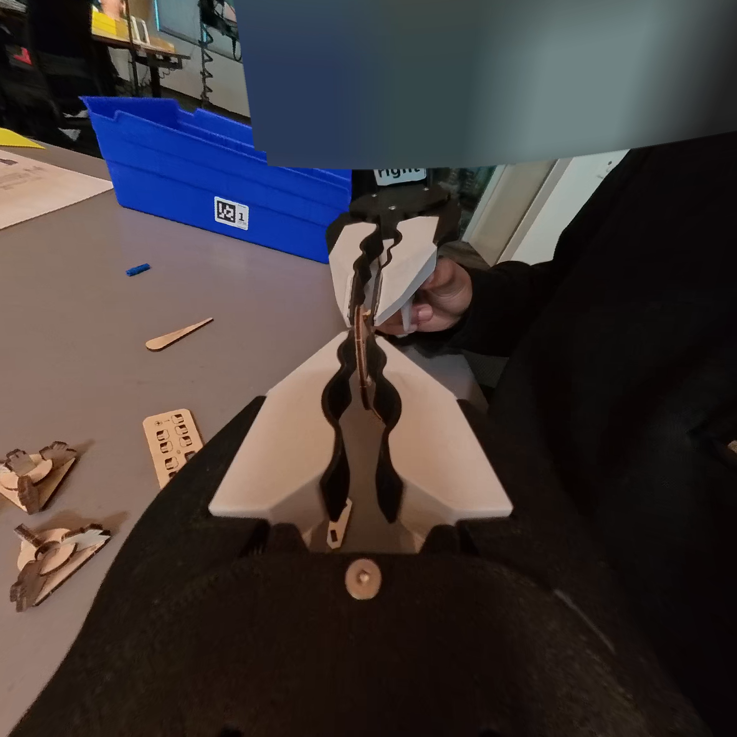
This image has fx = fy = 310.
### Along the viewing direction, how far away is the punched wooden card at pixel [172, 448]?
17.9 cm

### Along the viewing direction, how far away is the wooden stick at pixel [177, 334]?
24.6 cm

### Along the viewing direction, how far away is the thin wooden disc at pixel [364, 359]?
13.1 cm

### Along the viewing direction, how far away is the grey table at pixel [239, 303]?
30.7 cm

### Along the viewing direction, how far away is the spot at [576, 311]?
21.7 cm

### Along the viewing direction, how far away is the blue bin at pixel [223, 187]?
36.4 cm

